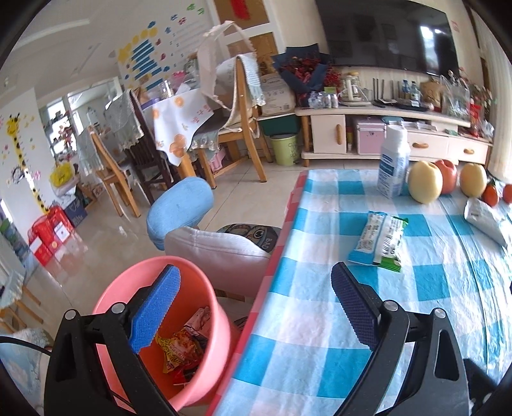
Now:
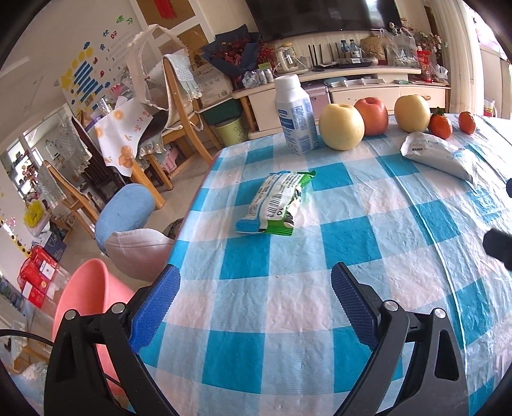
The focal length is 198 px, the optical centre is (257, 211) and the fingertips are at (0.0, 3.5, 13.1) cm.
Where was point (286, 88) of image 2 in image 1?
[397, 138]
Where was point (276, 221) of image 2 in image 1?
[388, 258]
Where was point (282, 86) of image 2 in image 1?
[392, 135]
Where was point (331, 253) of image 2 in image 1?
[420, 289]
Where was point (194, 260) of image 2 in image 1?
[305, 280]
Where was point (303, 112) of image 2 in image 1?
[403, 163]
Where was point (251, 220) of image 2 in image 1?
[365, 253]
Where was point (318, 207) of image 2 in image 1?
[410, 251]
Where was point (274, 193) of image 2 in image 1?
[385, 233]
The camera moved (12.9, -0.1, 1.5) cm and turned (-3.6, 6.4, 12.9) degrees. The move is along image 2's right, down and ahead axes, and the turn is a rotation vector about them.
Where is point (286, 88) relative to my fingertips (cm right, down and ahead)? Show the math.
Same point in image 1: (397, 138)
Lens distortion: too large to triangulate
Depth ≈ 25.3 cm
Right of the camera ≈ 4.4 cm
Down from the camera ≈ -18.6 cm
Offset = (right, down, depth) - fingertips = (4.4, -18.6, 25.3) - (0.0, 3.5, 13.1) = (4.4, -22.1, 12.2) cm
If I closed now, would that point be between the fingertips? no
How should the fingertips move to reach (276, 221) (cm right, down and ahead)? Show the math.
Same point in image 1: (388, 258)
Lens distortion: too large to triangulate
Depth ≈ 20.6 cm
Right of the camera = (x - centre x) · depth / focal length = (276 - 257) · 20.6 / 198 = 2.0 cm
Down from the camera = (y - centre y) · depth / focal length = (221 - 211) · 20.6 / 198 = 1.0 cm
Offset = (right, down, depth) - fingertips = (2.0, 1.0, 20.6) - (0.0, 3.5, 13.1) = (2.0, -2.5, 7.5) cm
If I closed now, would that point be between the fingertips? no
